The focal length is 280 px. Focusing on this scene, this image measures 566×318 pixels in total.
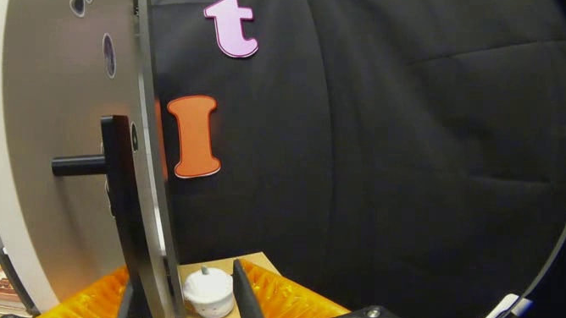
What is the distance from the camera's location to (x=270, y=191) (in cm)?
82.9

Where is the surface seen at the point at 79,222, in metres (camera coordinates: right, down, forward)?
(-0.104, 0.042, 0.110)

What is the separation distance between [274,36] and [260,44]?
0.062 m

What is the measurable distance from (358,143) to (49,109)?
2.907ft

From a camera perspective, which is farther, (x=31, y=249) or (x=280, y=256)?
(x=280, y=256)

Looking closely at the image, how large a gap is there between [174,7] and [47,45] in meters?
0.700

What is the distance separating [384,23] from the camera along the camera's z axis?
738 millimetres

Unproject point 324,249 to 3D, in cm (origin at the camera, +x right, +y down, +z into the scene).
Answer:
(18.0, 38.9, 99.4)

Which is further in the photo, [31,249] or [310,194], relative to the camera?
[310,194]

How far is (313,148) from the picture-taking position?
885mm

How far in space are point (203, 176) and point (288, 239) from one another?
397 mm

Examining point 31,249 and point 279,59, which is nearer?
point 31,249

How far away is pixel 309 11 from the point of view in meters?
0.838

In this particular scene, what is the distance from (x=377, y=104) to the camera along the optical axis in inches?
32.67

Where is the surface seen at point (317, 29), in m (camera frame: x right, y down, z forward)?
(0.161, -0.519, 0.890)

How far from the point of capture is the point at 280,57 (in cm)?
79.0

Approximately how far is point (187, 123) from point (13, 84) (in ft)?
2.099

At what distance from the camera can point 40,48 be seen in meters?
0.073

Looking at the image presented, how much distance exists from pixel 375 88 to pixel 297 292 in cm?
83.3

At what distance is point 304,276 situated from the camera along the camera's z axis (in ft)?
3.196

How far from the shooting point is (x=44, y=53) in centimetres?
7.8
